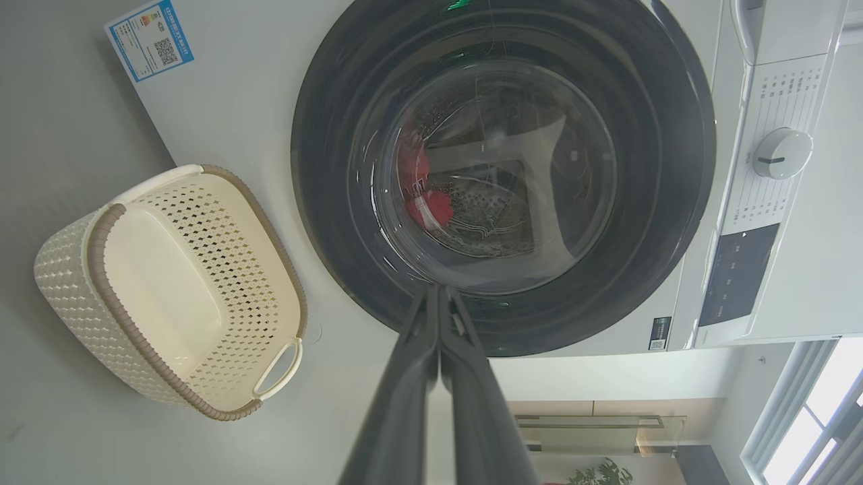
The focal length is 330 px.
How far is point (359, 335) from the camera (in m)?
0.532
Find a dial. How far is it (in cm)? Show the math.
Pixel: (780, 154)
Edge pixels: (773, 178), (790, 128)
Size in pixels = √((790 − 773)² + (178 − 128)²) = 53 px
True size ≈ 4.9 cm
Depth = focal length × true size ÷ size in pixels = 330 × 4.9 ÷ 53 = 30.5 cm
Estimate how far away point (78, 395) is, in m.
0.338
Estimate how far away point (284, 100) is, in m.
0.358
